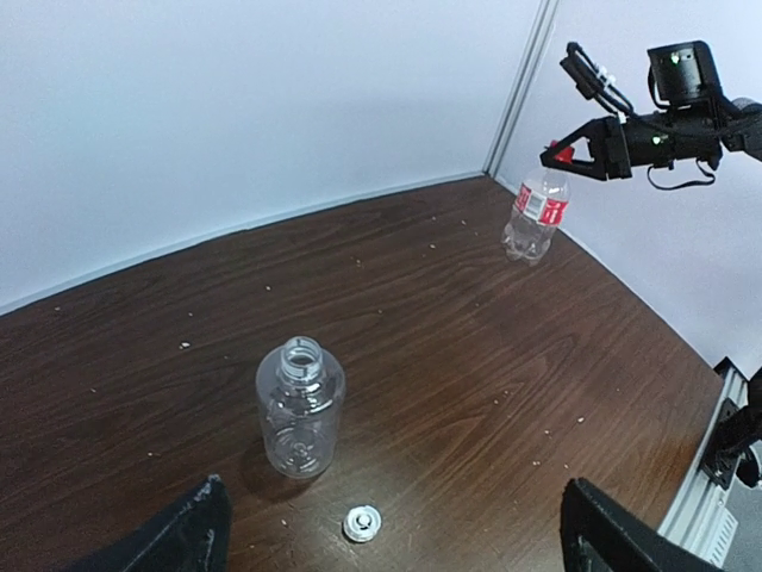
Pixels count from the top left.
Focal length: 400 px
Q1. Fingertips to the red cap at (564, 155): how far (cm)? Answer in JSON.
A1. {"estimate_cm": 42.6}

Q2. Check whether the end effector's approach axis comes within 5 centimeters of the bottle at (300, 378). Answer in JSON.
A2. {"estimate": false}

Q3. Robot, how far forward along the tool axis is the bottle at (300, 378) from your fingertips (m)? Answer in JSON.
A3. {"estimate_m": 0.151}

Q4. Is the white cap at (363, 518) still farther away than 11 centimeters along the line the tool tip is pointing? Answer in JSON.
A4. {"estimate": true}

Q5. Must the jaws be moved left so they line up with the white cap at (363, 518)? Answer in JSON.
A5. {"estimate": true}

